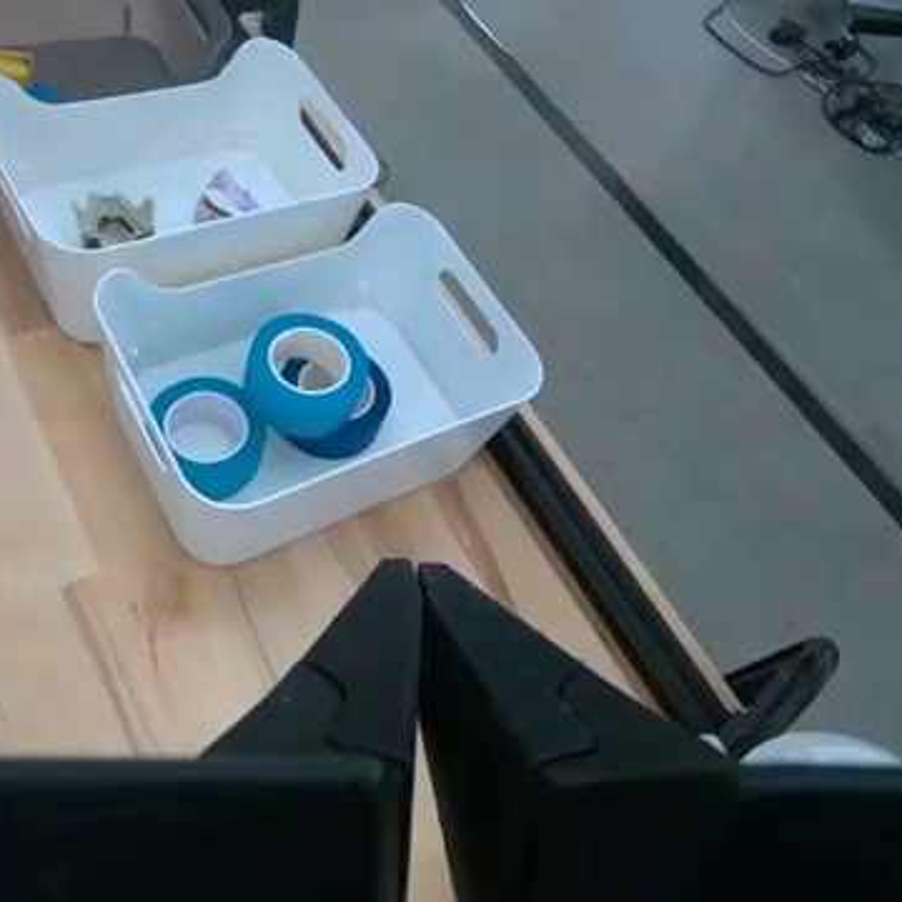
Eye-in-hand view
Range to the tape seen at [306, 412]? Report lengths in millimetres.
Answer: 404 mm.
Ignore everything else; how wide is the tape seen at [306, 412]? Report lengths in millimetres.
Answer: 59 mm.
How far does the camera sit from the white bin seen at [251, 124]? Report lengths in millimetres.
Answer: 528 mm.
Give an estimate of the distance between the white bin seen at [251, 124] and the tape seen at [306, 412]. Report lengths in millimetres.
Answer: 233 mm.
